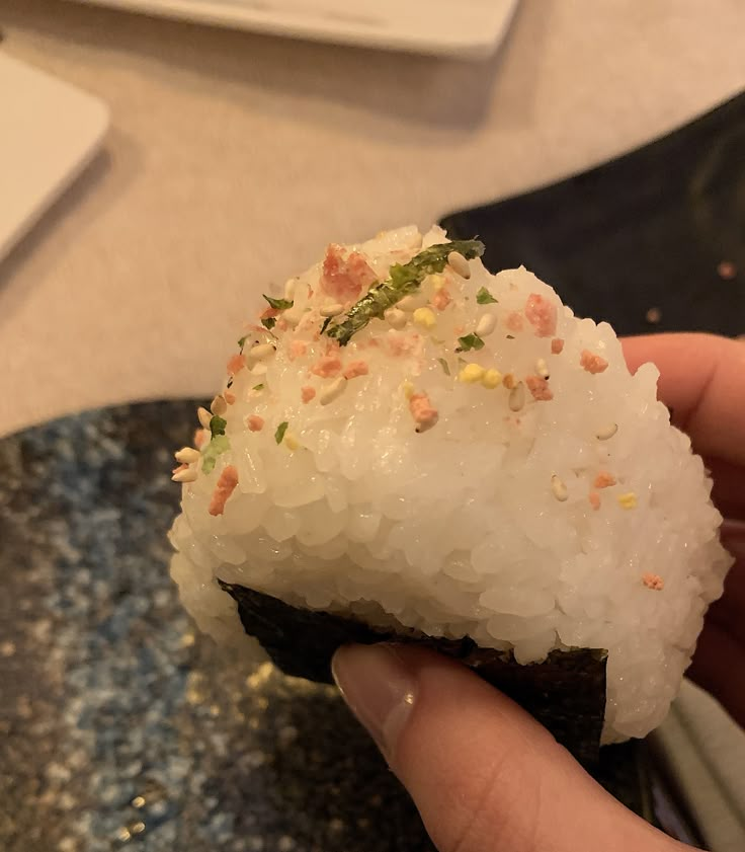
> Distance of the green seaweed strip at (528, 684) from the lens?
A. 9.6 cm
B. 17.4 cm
B. 17.4 cm
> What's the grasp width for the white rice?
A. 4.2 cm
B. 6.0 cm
B. 6.0 cm
